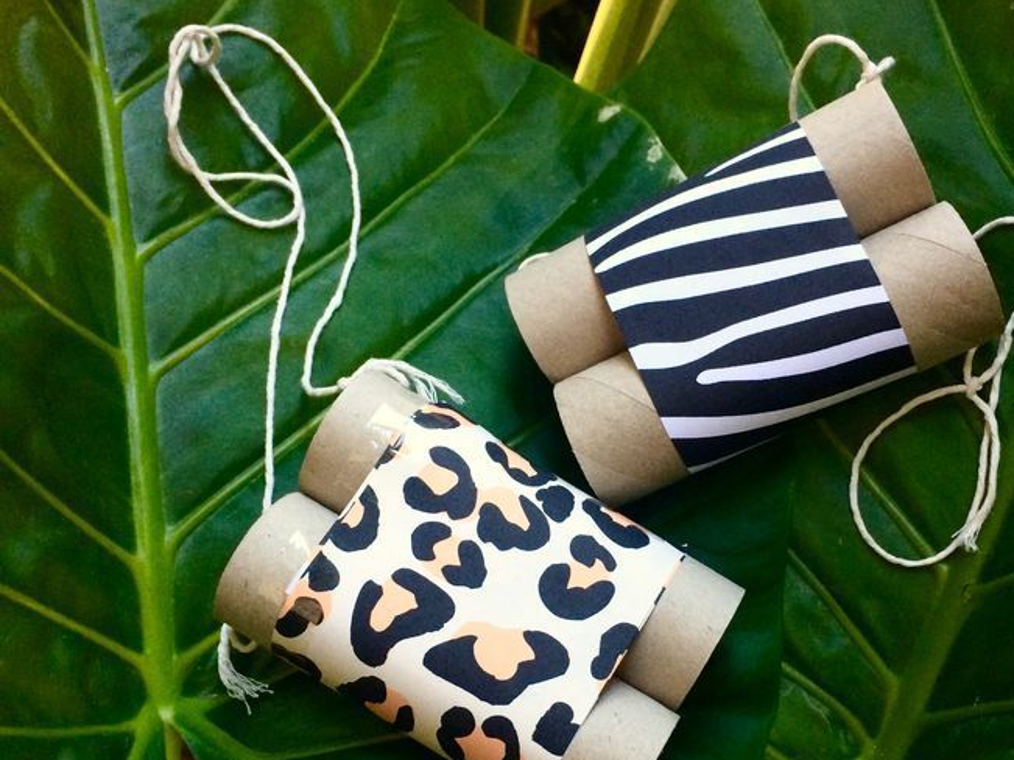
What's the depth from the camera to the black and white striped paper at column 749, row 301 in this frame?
Approximately 43.9 centimetres

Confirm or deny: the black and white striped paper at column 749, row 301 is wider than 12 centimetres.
No

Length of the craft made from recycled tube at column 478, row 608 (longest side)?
Approximately 10.4 centimetres

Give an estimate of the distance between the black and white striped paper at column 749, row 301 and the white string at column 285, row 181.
Approximately 12.0 centimetres

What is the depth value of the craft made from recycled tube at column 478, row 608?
Approximately 42.3 centimetres

